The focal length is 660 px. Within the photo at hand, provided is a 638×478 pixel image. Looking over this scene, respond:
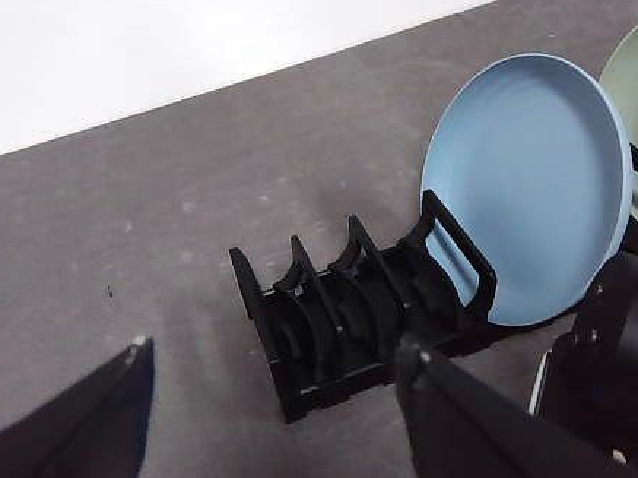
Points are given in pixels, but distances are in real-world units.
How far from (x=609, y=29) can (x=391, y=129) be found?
0.310 meters

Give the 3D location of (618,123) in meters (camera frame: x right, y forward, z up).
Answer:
(0.188, 0.433, 0.073)

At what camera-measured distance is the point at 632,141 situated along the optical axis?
596 millimetres

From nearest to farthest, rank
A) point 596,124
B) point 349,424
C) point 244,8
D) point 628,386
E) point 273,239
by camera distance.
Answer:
point 628,386
point 596,124
point 349,424
point 273,239
point 244,8

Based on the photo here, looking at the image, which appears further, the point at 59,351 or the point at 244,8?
the point at 244,8

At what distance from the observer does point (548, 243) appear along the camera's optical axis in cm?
50.4

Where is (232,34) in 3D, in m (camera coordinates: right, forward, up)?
(-0.107, 0.817, 0.255)

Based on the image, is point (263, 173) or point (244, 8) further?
point (244, 8)

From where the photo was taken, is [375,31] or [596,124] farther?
[375,31]

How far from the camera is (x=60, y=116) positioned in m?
0.801

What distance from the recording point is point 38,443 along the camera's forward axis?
3.42 inches

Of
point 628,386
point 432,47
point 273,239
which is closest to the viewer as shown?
point 628,386

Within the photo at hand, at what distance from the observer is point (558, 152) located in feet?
1.640

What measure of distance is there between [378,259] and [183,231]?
0.241 m

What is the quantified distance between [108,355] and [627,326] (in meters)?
0.445

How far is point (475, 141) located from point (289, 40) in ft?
1.220

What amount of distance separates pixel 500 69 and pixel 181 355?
0.348m

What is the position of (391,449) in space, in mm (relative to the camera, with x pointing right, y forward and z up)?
(52, 488, -152)

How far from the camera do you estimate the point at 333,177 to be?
0.703m

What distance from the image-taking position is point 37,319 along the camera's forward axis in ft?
1.979

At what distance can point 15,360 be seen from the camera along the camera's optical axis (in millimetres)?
572

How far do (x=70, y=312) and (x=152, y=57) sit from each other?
0.348 metres

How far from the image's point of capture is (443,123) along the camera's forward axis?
0.575 metres
